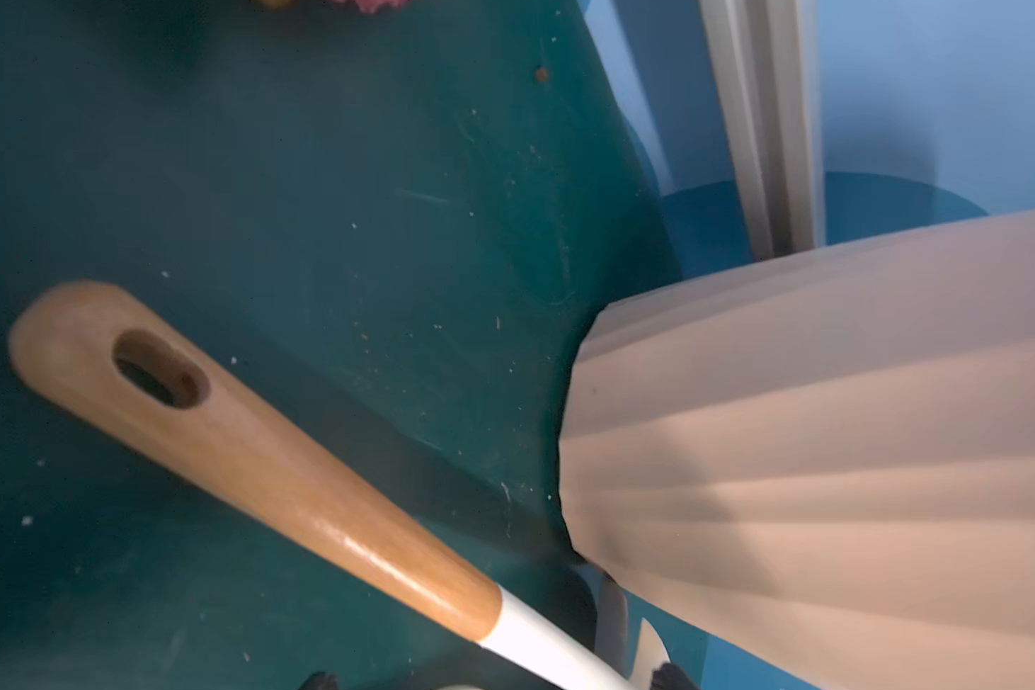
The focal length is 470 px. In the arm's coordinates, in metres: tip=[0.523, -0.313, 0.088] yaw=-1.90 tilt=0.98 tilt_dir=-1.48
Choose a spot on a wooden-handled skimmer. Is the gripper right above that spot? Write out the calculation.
Wooden-handled skimmer: at (265, 453)
Spot straight below the gripper: (300, 579)
Error right in the picture ≈ -0.021 m
Error up in the picture ≈ 0.042 m
Picture right, in the arm's axes = (cos(yaw), sin(yaw)) = (cos(-1.90), sin(-1.90)) = (-0.323, -0.946)
Picture up, in the arm's axes = (-sin(yaw), cos(yaw)) = (0.946, -0.323)
Move = error right × picture right + error up × picture up = -0.021 × (-0.323, -0.946) + 0.042 × (0.946, -0.323) = (0.047, 0.006) m
Goal = tip + move = (0.523, -0.313) + (0.047, 0.006) = (0.570, -0.307) m
Length of the move = √(0.047² + 0.006²) = 0.047 m
Lined up (within 0.02 m)? 0.047 ≥ 0.02, so no
